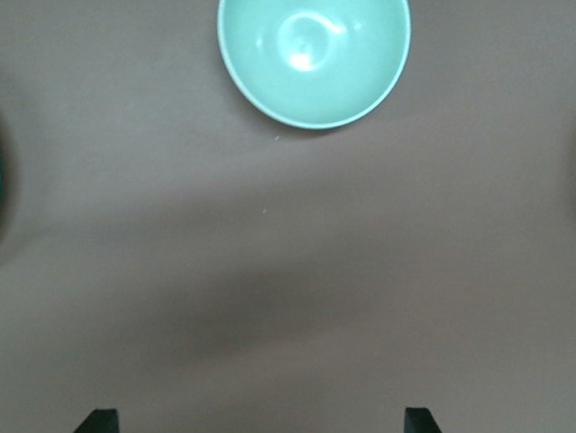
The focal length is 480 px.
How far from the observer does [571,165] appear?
0.441 metres

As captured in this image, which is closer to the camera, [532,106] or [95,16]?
[95,16]

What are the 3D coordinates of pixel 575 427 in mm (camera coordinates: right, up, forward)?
(299, -219, 486)

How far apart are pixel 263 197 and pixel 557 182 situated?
0.272 m

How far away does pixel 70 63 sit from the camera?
37.0cm

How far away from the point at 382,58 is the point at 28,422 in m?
0.416

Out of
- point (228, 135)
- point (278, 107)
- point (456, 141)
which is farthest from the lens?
point (456, 141)

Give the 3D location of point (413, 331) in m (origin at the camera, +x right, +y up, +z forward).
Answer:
(0.116, -0.107, 0.443)

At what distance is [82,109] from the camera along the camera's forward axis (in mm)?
376

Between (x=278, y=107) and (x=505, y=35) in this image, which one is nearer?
(x=278, y=107)

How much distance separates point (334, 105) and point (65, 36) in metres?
0.209

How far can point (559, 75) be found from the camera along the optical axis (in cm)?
42.6

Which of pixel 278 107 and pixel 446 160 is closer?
pixel 278 107

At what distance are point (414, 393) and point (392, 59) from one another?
11.93 inches

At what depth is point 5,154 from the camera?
14.66 inches

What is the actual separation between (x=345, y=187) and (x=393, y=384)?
193 mm

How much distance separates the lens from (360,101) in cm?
36.4

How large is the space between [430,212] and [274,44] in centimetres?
19.5

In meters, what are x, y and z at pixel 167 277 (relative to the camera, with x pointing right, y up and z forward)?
(-0.100, -0.051, 0.403)

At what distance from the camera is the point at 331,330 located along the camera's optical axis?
0.431m

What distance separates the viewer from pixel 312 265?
0.420 metres

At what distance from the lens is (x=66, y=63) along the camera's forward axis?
1.212 ft

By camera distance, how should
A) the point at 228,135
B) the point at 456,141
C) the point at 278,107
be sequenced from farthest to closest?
the point at 456,141 > the point at 228,135 > the point at 278,107
